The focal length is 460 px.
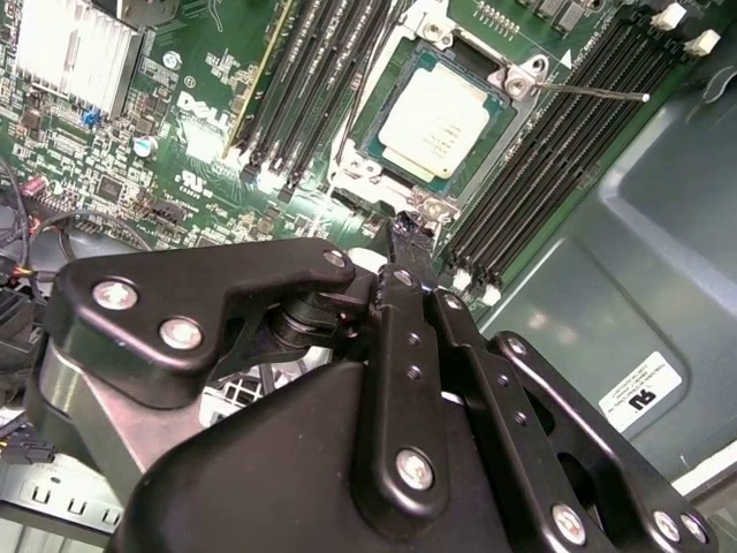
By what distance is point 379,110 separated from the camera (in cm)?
21.9

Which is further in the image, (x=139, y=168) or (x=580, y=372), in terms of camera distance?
(x=139, y=168)

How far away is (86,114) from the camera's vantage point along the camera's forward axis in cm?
22.2

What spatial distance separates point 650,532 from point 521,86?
18.7 centimetres

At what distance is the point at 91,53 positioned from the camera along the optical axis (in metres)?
0.202

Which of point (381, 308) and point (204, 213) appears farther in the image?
point (204, 213)

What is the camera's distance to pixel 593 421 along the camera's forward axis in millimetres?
103

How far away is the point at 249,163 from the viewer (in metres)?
0.221

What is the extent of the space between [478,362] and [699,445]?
0.089 m

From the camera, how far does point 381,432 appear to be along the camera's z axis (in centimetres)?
6.7

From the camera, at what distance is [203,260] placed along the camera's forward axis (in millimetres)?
88

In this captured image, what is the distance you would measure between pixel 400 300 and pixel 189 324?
2.23 inches

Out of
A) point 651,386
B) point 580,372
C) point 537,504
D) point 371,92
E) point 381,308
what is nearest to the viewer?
point 537,504

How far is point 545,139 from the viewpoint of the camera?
22.6 cm

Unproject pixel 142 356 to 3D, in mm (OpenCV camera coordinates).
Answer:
(-31, 11, 63)

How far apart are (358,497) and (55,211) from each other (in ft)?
0.843

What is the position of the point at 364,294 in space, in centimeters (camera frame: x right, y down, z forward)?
(-0.1, 0.5, 12.1)
